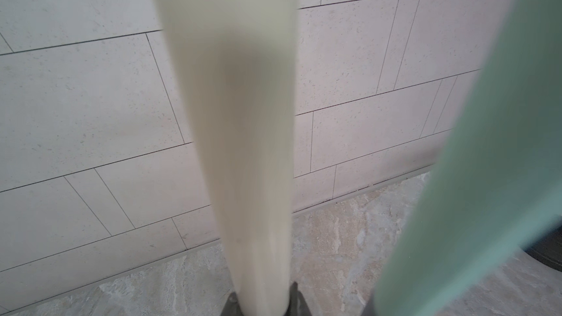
**Check the distance from my fingertips to the mint handle at (506, 140). Report lengths in m.**
0.091 metres.

